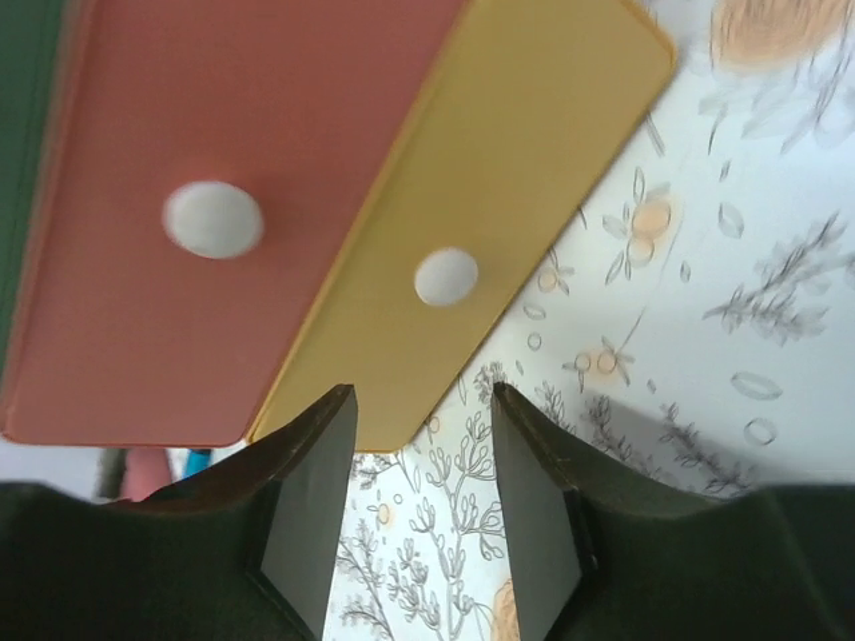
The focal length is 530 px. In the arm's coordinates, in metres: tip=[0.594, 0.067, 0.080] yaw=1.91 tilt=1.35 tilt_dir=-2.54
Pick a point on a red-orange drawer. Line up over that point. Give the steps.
Red-orange drawer: at (147, 343)
Going straight down, the gripper lands at: (542, 417)
Offset right in the image ≈ -0.051 m
Offset up in the image ≈ 0.014 m
Image right, in the arm's axes = (cos(yaw), sin(yaw)) = (cos(1.91), sin(1.91)) = (-0.333, 0.943)
Image up, in the arm's axes = (-sin(yaw), cos(yaw)) = (-0.943, -0.333)
Move = offset right · image right + offset up · image up = -0.051 · (-0.333, 0.943) + 0.014 · (-0.943, -0.333) = (0.004, -0.053) m
New position = tip + move = (0.594, 0.067) + (0.004, -0.053) = (0.598, 0.014) m
Distance to move = √(0.004² + (-0.053)²) = 0.053 m
Lined up before moving (within 0.02 m)? 0.053 ≥ 0.02, so no
